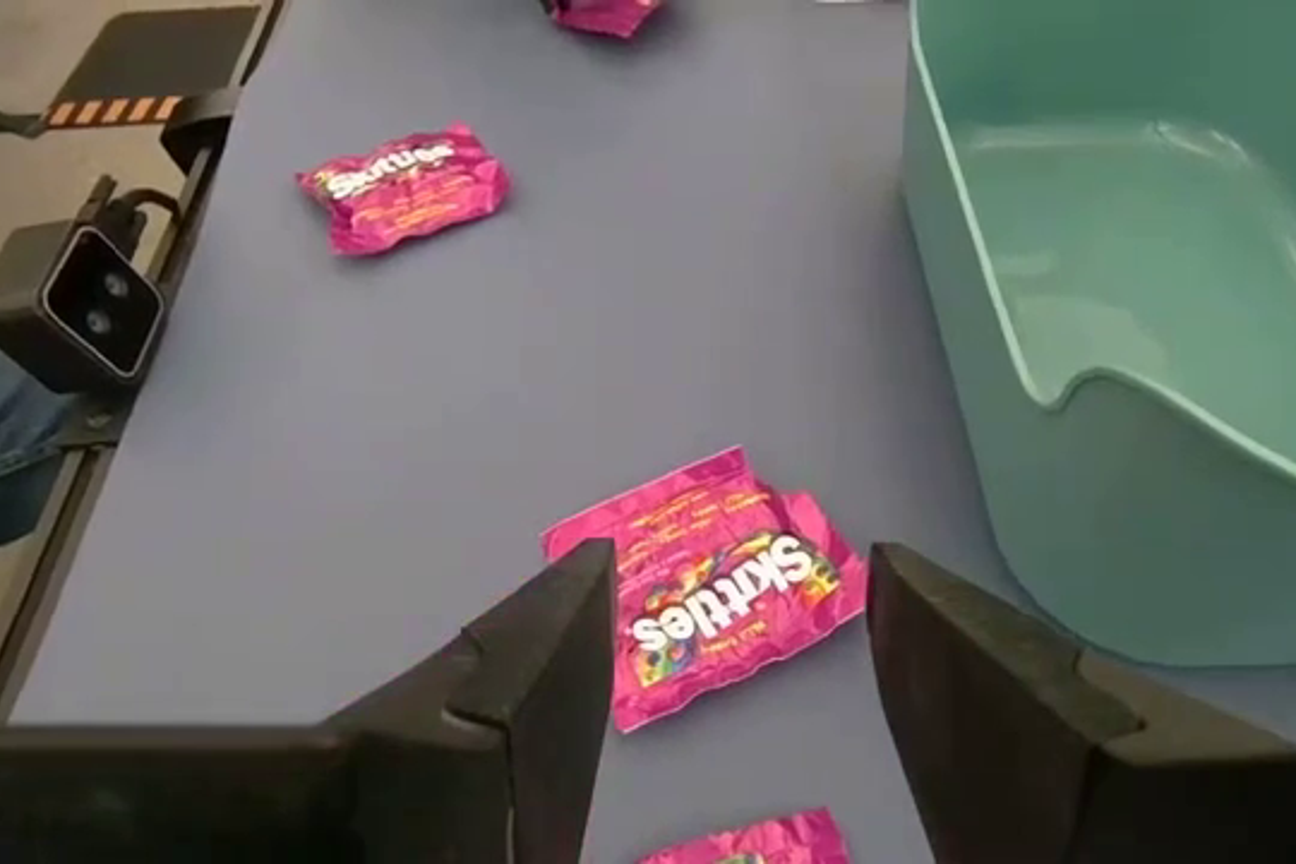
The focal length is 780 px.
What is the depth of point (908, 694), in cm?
9.1
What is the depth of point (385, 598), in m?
0.239
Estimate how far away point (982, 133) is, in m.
0.339
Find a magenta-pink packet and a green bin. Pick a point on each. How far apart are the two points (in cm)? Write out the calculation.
Magenta-pink packet: at (738, 562), depth ≈ 23.3 cm
Green bin: at (1170, 166), depth ≈ 32.7 cm
Difference in the image plane ≈ 24.4 cm
Depth difference = 32.7 − 23.3 = 9.4 cm
Total distance = √(difference in the image plane² + depth difference²) = √(24.4² + 9.4²) = 26.1 cm
